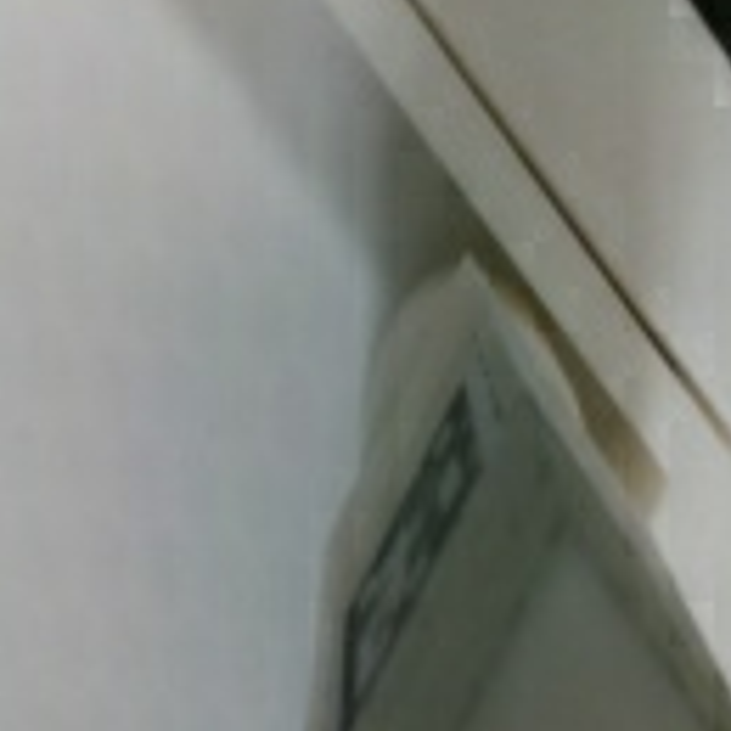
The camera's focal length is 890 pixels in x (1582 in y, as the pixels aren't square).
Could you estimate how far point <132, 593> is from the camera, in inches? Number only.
5.8
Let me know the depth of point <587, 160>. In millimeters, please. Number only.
112
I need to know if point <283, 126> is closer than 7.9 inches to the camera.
yes
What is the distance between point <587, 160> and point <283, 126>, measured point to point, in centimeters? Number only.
4.8
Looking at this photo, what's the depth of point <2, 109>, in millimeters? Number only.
139
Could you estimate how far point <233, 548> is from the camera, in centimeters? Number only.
14.5
